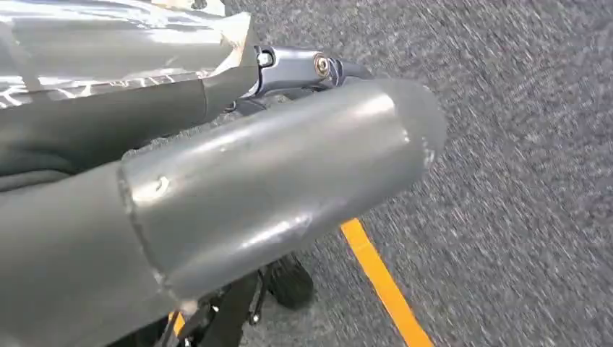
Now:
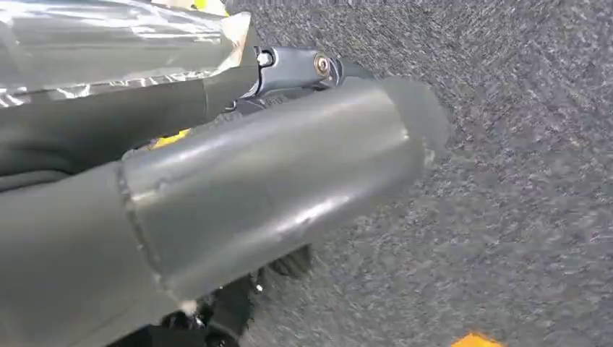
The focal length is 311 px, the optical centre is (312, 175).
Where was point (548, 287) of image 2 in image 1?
out of view
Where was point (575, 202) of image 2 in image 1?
[595, 293]
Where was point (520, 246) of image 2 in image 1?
[525, 322]
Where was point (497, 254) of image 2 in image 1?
[500, 324]
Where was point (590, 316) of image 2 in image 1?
out of view
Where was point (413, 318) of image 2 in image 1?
out of view
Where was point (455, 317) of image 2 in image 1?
out of view
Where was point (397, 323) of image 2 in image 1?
out of view
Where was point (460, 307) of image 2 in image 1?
out of view
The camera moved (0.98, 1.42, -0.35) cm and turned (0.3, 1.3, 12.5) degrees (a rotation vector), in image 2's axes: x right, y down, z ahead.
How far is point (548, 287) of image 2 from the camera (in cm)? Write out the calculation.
Same point in image 1: out of view, so can't triangulate
Depth: about 17.0 cm
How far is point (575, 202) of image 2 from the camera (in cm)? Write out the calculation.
Same point in image 1: (595, 293)
Lens distortion: small
Corrected for the turn = (595, 293) rotated by (-0.3, -1.3, -12.5) degrees = (601, 230)
Shift in y = 230 - 202 = 28 px
Pixels from centre = 230 - 175 = 55 px
Depth = (focal length * move down - pixels from centre * move ahead) / shift = (311 * 1.42 - 55 * (-0.35)) / 28 = (441.62 - (-19.25)) / 28 = 460.87 / 28 = 16.5 cm
